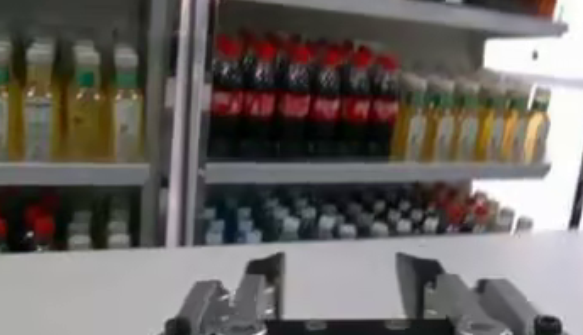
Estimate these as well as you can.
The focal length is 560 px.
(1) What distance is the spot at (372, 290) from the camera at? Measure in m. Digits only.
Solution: 0.54
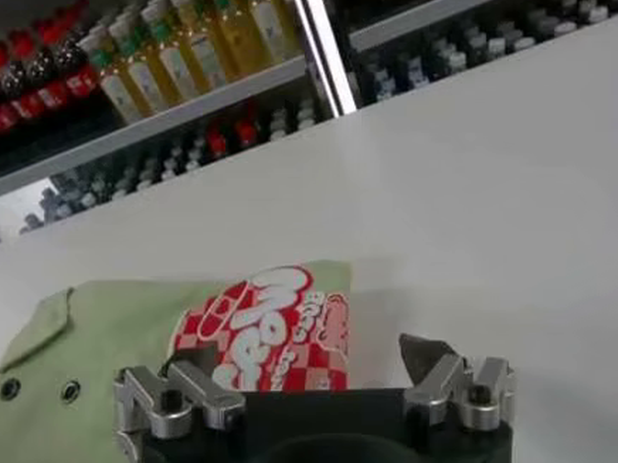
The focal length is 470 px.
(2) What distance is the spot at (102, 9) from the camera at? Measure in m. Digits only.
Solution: 1.21
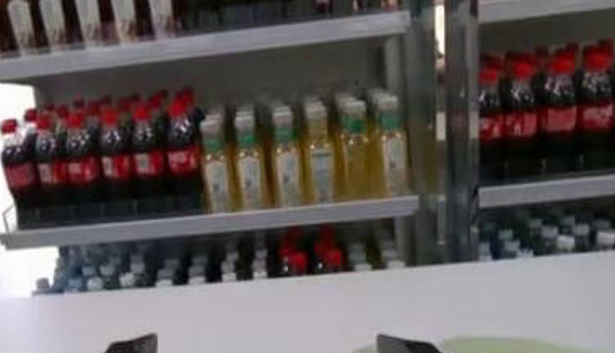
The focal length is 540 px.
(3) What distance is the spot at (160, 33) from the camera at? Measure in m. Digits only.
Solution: 1.07
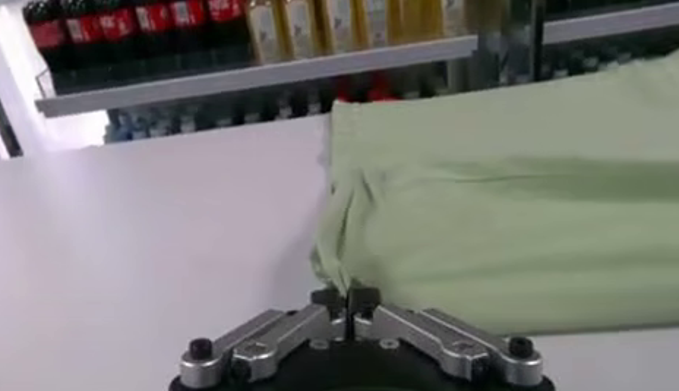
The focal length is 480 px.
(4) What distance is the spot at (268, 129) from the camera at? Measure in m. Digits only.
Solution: 0.45
